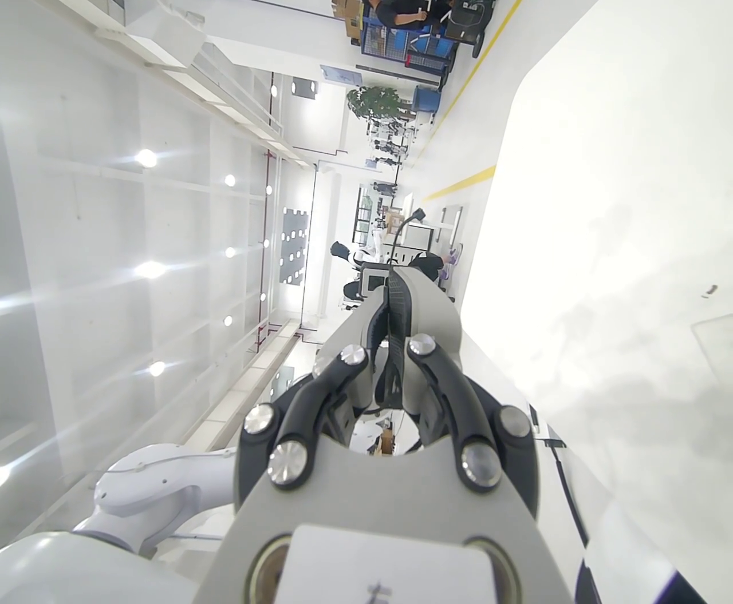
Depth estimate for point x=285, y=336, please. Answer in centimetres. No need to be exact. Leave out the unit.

696

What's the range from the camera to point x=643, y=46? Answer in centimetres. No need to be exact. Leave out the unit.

29

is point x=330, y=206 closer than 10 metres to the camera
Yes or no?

Yes.

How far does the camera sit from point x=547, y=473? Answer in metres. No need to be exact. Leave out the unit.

1.14

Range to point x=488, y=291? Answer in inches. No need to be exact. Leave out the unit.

22

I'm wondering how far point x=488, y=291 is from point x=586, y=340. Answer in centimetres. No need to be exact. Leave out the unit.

26

